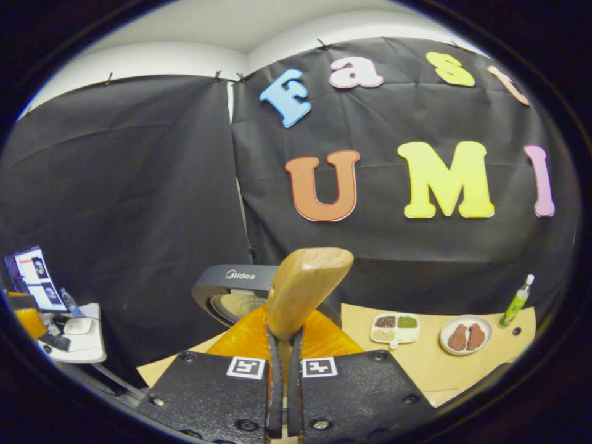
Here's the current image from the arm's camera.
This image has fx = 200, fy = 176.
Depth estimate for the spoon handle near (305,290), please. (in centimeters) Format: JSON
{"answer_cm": 8.2}
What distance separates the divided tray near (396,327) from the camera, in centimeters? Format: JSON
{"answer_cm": 48.2}
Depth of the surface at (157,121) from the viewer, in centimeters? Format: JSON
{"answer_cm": 70.5}
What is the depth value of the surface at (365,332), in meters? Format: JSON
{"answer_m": 0.504}
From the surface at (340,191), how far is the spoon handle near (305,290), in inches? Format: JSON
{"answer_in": 27.1}
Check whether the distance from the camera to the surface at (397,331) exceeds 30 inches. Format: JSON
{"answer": false}
